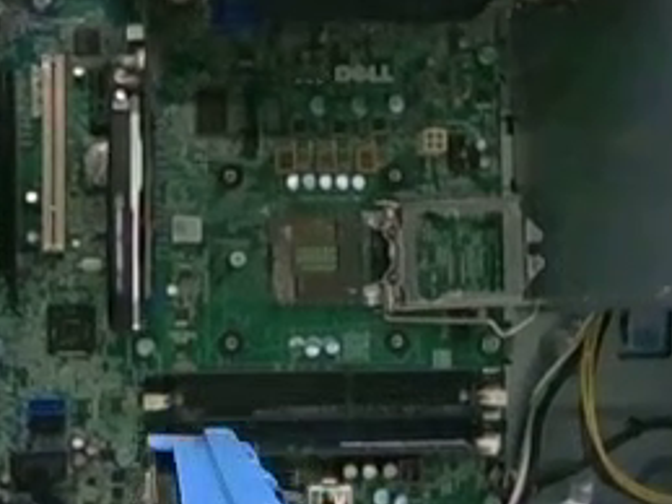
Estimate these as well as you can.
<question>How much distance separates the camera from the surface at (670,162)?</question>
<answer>Roughly 363 mm.</answer>
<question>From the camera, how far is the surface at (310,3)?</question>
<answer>Roughly 406 mm.</answer>
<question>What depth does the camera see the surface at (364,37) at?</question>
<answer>Roughly 489 mm.</answer>
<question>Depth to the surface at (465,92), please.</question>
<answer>Roughly 494 mm.</answer>
